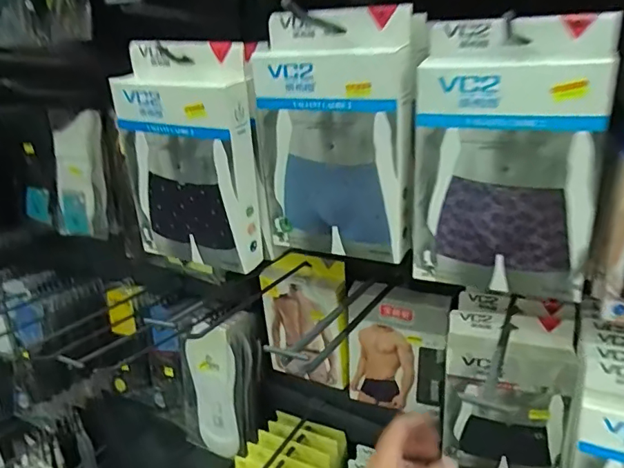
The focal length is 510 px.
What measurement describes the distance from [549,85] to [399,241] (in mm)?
170

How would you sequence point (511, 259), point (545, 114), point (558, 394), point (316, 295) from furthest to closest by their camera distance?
point (316, 295) > point (558, 394) > point (511, 259) > point (545, 114)

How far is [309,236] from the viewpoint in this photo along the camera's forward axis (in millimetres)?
476

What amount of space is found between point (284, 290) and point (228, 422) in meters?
0.273

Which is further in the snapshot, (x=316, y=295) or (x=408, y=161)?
(x=316, y=295)

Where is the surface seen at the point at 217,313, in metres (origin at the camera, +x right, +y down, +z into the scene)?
(-0.156, 0.130, 0.832)

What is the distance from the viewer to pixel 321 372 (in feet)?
2.662

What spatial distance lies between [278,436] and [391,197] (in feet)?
1.890

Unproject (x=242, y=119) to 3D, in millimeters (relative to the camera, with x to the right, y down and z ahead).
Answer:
(-60, -98, 436)

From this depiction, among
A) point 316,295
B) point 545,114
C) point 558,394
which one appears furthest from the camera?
point 316,295

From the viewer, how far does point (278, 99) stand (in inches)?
16.85

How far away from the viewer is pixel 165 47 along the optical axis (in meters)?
0.446

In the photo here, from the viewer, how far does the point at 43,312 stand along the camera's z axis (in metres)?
0.844

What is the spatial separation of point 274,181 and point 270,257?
0.307 feet

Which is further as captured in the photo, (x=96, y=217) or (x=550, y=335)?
(x=96, y=217)

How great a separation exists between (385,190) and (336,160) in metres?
0.049

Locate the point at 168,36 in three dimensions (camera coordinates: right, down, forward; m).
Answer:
(-0.123, -0.169, 0.432)

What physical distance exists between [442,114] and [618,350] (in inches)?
11.22

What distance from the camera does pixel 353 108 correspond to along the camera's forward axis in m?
0.403

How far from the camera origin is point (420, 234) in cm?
43.2

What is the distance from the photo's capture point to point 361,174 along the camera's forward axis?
1.376ft

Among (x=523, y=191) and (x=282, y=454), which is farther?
(x=282, y=454)

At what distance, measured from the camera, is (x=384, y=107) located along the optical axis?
15.43 inches
